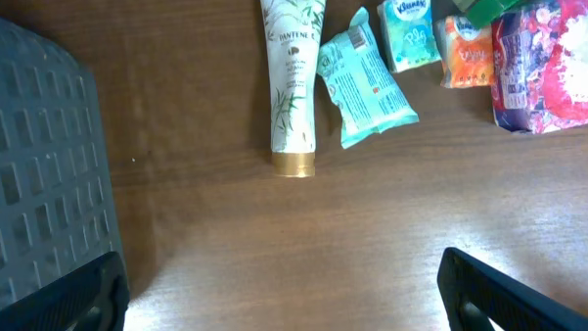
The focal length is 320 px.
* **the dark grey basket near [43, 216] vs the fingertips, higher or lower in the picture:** Higher.
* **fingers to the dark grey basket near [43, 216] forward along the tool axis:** 0.125 m.
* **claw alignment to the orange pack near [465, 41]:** 0.190 m right; 0.034 m up.
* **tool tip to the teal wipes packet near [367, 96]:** 0.265 m.
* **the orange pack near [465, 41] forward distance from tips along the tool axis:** 0.279 m.
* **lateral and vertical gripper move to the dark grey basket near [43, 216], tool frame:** 0.185 m left; 0.077 m down.
